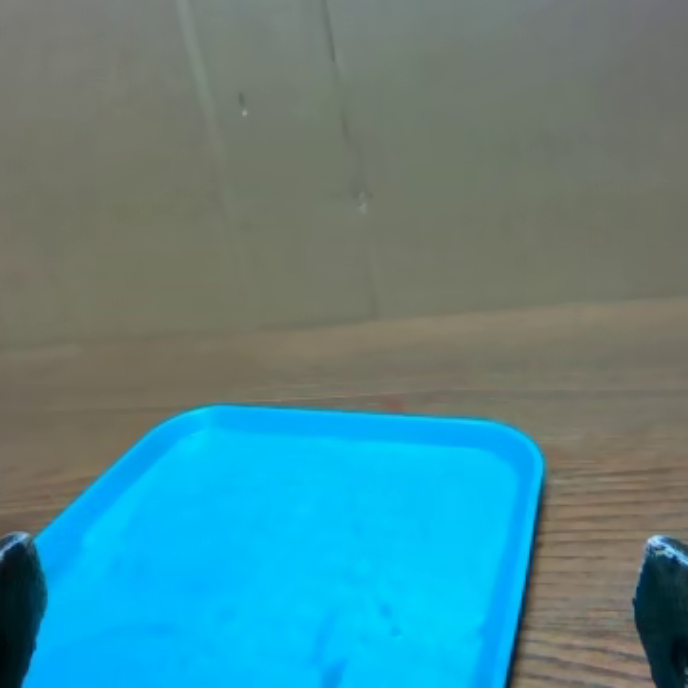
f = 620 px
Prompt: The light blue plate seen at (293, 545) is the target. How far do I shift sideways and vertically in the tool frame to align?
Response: left 27 millimetres and down 190 millimetres

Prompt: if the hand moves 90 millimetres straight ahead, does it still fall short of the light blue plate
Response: yes

